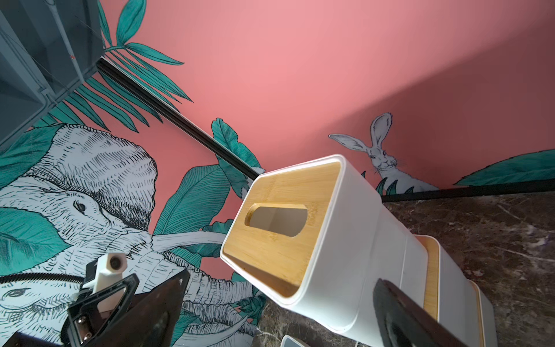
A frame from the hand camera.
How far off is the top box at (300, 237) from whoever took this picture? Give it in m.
approx. 0.161 metres
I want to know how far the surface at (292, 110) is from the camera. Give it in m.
approx. 0.536 metres
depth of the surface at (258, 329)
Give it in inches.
approx. 30.5 inches
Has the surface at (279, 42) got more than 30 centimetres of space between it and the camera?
yes
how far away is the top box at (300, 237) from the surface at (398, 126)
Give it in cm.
approx. 41.1 centimetres
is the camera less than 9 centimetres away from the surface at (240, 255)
no
